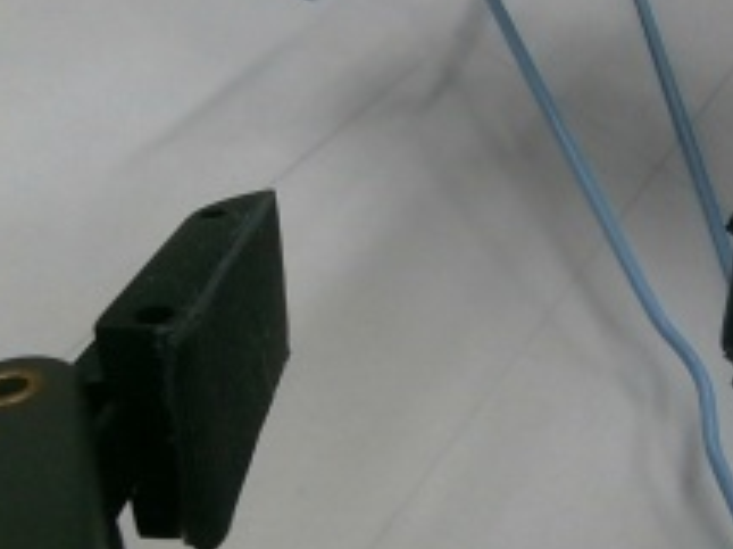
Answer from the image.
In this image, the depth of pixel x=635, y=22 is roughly 30 centimetres.
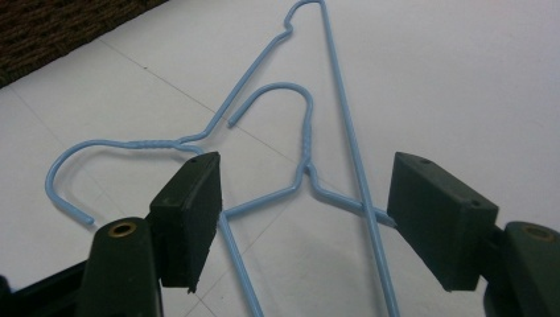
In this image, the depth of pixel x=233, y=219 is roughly 16 centimetres.
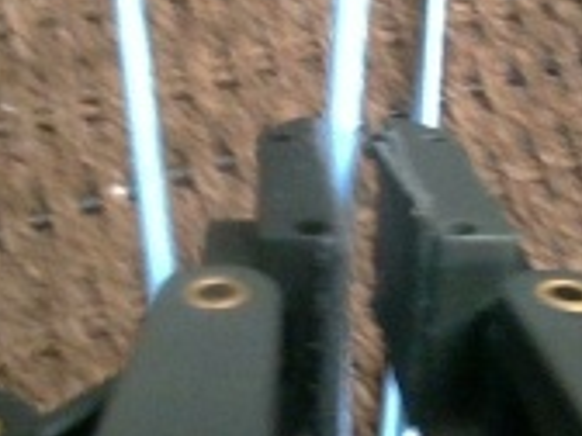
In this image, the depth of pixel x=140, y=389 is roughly 6 centimetres.
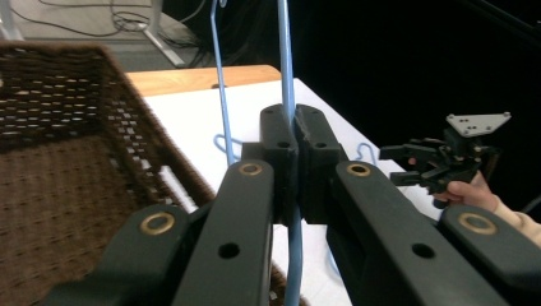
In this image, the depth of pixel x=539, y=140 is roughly 101 centimetres.
